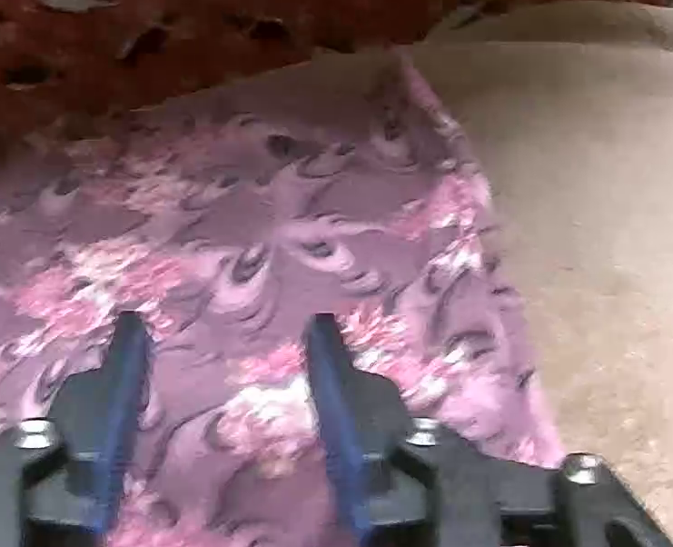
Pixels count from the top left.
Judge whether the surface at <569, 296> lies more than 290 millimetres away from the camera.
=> no
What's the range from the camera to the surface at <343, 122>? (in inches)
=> It's about 9.3 inches away.
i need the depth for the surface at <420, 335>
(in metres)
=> Roughly 0.170 metres.
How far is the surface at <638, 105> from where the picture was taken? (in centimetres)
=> 21.5 centimetres.
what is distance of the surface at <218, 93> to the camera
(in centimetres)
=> It's 27.3 centimetres away.
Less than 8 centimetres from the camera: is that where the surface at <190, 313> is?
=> no
